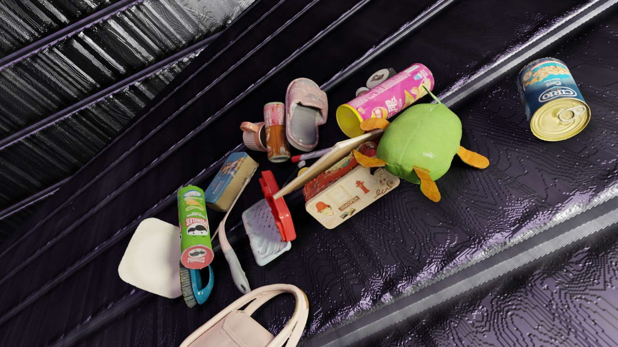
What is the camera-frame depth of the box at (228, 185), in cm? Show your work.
Opposite edges: (248, 154), (210, 208)
Actual span across the view ~ 17.8 cm
Span in the image = sqrt((248 - 210)**2 + (208 - 154)**2) = 66 px
Focal length ~ 440 px
Depth = focal length * actual span / span in the image = 440 * 17.8 / 66 = 118.7 cm
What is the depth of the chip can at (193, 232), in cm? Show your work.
Opposite edges: (193, 185), (197, 269)
Actual span across the view ~ 20.0 cm
Span in the image = sqrt((197 - 193)**2 + (269 - 185)**2) = 84 px
Depth = focal length * actual span / span in the image = 440 * 20.0 / 84 = 104.8 cm
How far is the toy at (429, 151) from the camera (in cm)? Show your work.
Opposite edges: (377, 117), (437, 201)
Actual span across the view ~ 17.3 cm
Span in the image = sqrt((437 - 377)**2 + (201 - 117)**2) = 103 px
Depth = focal length * actual span / span in the image = 440 * 17.3 / 103 = 73.9 cm
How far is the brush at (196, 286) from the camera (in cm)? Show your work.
Opposite edges: (192, 269), (192, 307)
Actual span across the view ~ 8.7 cm
Span in the image = 307 - 269 = 38 px
Depth = focal length * actual span / span in the image = 440 * 8.7 / 38 = 100.7 cm
